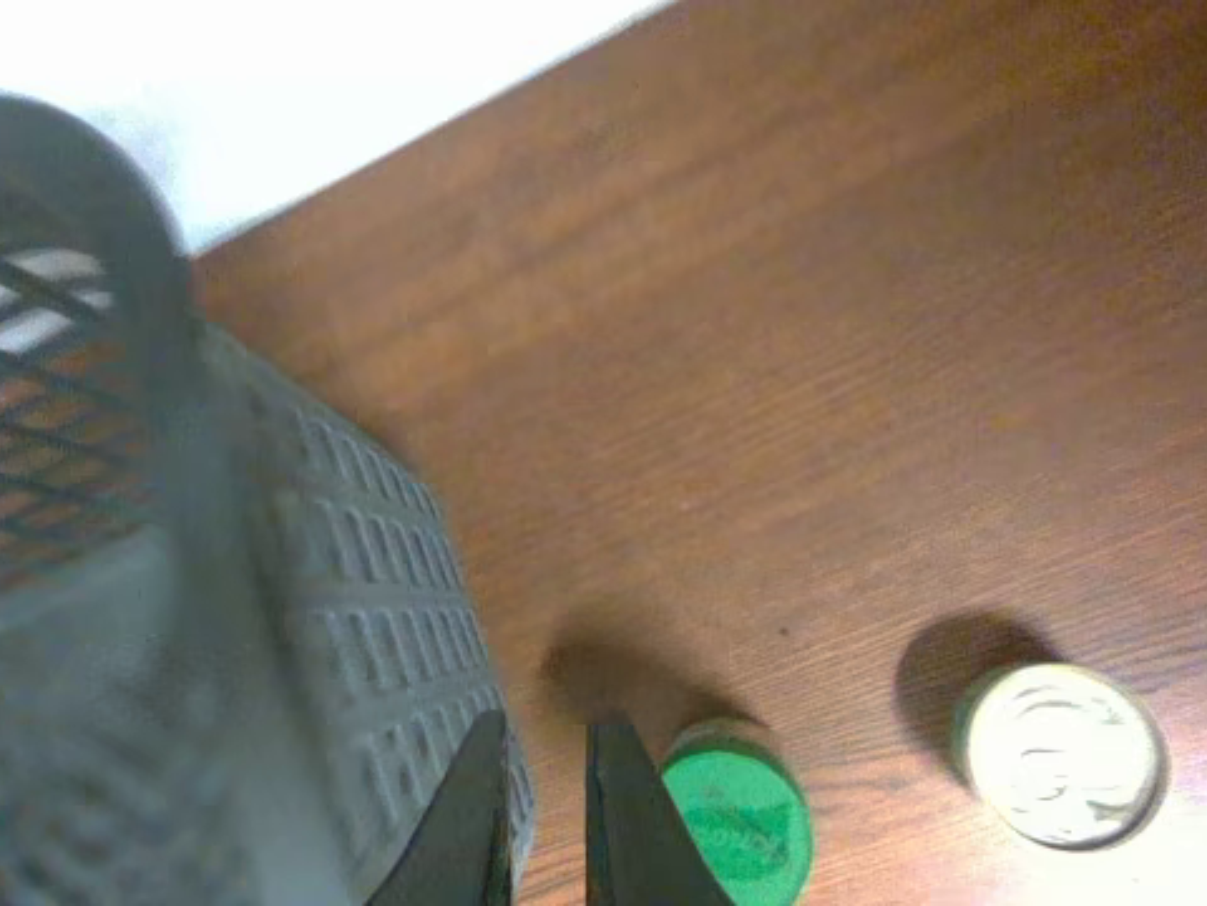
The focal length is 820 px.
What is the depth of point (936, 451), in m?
0.390
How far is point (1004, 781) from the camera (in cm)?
33.6
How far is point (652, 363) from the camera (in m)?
0.428
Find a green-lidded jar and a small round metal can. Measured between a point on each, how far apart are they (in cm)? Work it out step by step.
Green-lidded jar: at (727, 778), depth ~ 31.0 cm
Small round metal can: at (1057, 733), depth ~ 33.4 cm
Gap in the image plane ~ 14.2 cm
Depth gap = 33.4 - 31.0 = 2.4 cm
Total distance = sqrt(gap in the image plane**2 + depth gap**2) = sqrt(14.2**2 + 2.4**2) = 14.4 cm
